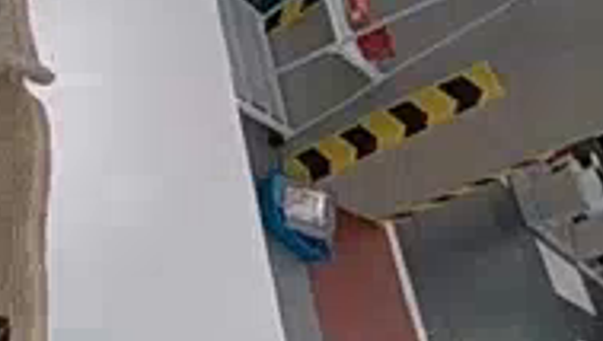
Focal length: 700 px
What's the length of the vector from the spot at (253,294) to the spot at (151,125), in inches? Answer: Between the spot at (253,294) and the spot at (151,125), the distance is 5.2 inches.
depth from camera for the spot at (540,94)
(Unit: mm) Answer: From the lens, the spot at (540,94) is about 2326 millimeters away.
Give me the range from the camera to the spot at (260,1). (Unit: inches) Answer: The spot at (260,1) sits 111.5 inches from the camera.
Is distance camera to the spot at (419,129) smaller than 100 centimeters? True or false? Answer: False.
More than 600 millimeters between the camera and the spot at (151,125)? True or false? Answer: False.
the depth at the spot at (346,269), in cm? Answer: Looking through the camera, the spot at (346,269) is about 265.7 centimeters away.
